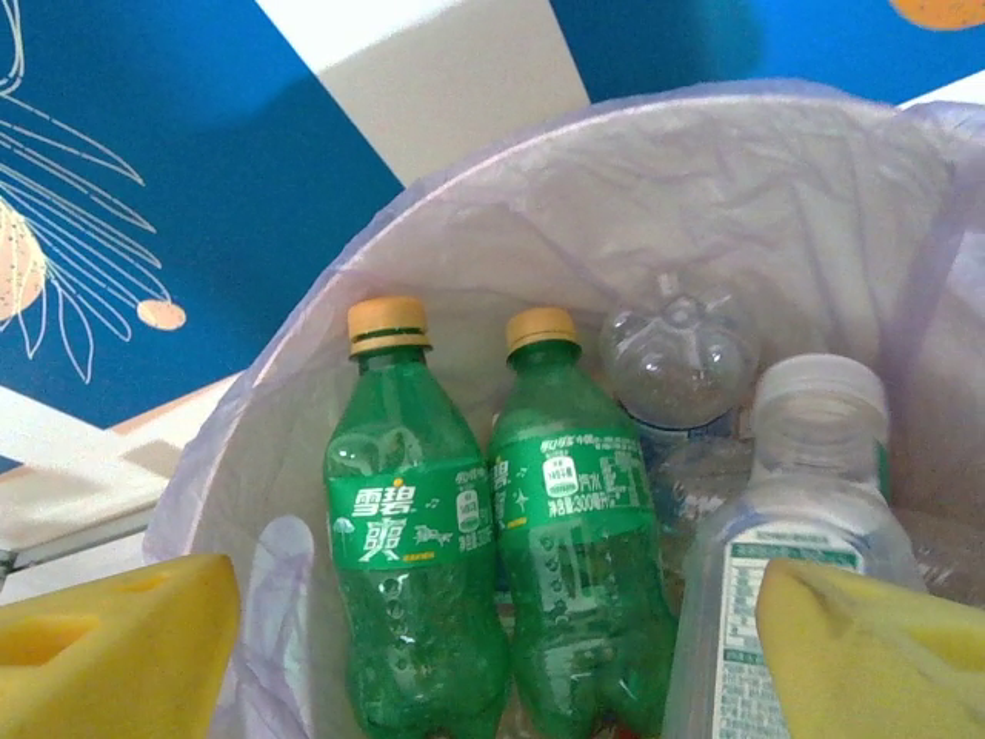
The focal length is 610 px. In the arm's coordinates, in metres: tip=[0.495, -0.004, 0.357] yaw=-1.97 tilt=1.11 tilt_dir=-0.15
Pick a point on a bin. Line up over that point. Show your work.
Bin: at (693, 170)
Spot straight below the gripper: (681, 681)
Error right in the image ~ 0.044 m
Error up in the image ~ 0.149 m
Image right, in the arm's axes = (cos(yaw), sin(yaw)) = (cos(-1.97), sin(-1.97)) = (-0.389, -0.921)
Image up, in the arm's axes = (-sin(yaw), cos(yaw)) = (0.921, -0.389)
Move = error right * image right + error up * image up = 0.044 * (-0.389, -0.921) + 0.149 * (0.921, -0.389) = (0.120, -0.098) m
New position = tip + move = (0.495, -0.004) + (0.120, -0.098) = (0.615, -0.102) m
Distance to move = sqrt(0.120**2 + (-0.098)**2) = 0.155 m
Lined up before moving (within 0.02 m)? 0.155 >= 0.02, so no
